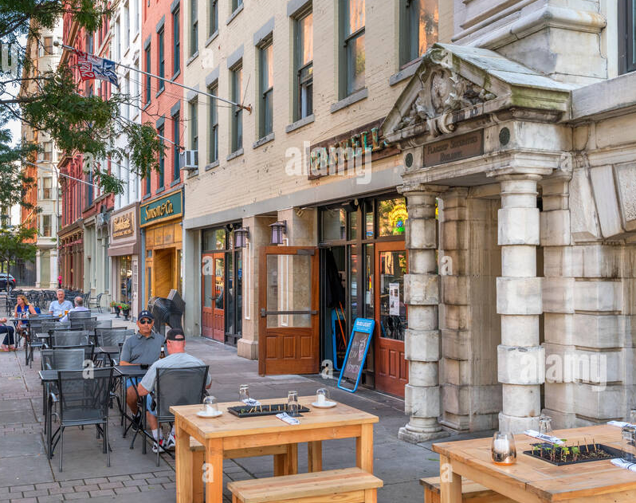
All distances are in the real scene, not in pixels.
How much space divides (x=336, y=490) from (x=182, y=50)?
20741 millimetres

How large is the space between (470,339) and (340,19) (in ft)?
21.8

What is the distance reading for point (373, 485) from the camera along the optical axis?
555 cm

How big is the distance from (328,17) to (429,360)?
23.1 ft

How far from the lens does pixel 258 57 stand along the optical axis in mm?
17773

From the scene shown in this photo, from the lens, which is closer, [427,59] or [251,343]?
[427,59]

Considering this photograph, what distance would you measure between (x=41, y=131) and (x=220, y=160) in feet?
22.2

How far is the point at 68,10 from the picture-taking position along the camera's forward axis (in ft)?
45.2

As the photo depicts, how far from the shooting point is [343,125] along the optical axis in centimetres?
1323

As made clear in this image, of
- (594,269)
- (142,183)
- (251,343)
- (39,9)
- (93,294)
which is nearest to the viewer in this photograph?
(594,269)

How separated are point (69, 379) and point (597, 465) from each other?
19.3 ft

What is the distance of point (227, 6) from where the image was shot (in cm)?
1989

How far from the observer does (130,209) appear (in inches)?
1252

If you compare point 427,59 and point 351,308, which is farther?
point 351,308

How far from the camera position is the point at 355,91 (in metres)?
13.0

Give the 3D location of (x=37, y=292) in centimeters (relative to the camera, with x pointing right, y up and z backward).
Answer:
(-1071, -153, -3076)

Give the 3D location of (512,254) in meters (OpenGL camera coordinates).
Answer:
(1.89, -0.03, -7.76)

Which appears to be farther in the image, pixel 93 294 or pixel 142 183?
pixel 93 294

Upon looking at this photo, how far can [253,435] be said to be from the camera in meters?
6.05

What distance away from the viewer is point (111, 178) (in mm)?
15244

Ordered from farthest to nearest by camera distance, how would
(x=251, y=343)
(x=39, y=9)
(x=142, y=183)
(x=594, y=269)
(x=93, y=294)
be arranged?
(x=93, y=294) → (x=142, y=183) → (x=251, y=343) → (x=39, y=9) → (x=594, y=269)

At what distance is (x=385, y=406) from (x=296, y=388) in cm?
199

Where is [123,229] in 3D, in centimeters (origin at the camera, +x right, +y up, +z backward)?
(-799, 90, -3290)
